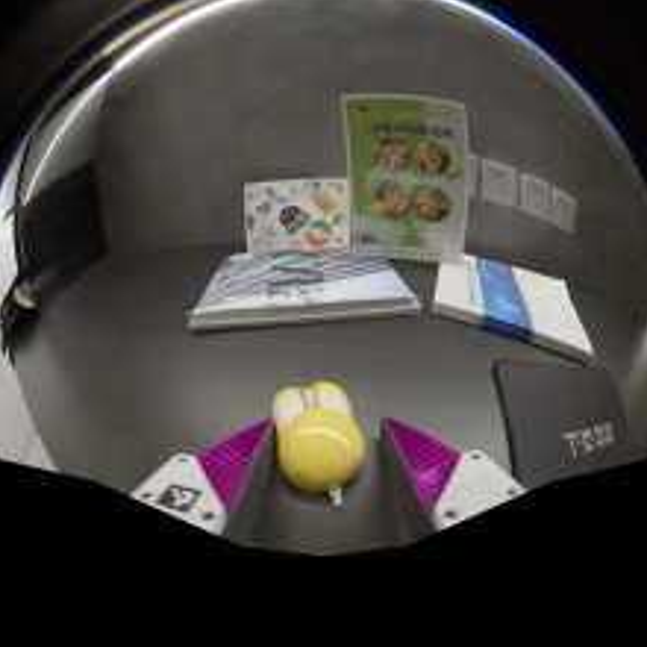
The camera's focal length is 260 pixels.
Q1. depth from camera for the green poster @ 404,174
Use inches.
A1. 14.4

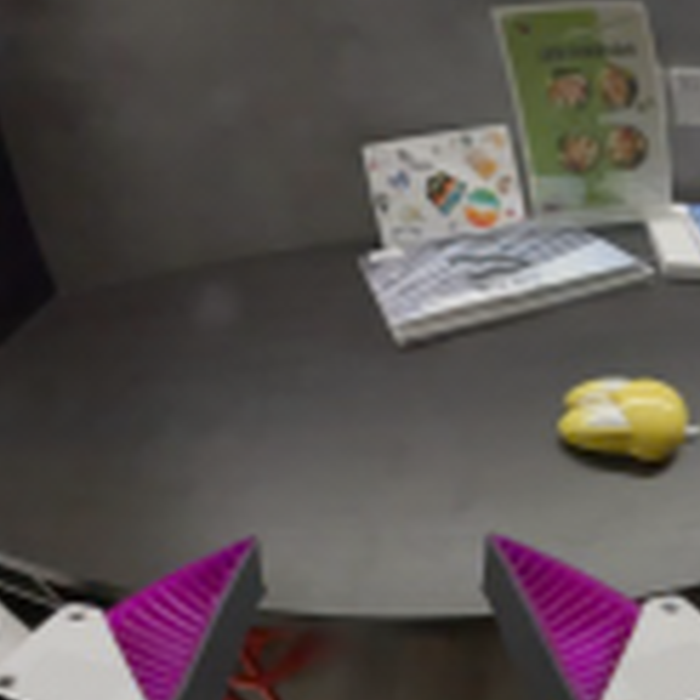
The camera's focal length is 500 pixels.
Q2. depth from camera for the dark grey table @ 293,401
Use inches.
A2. 17.3

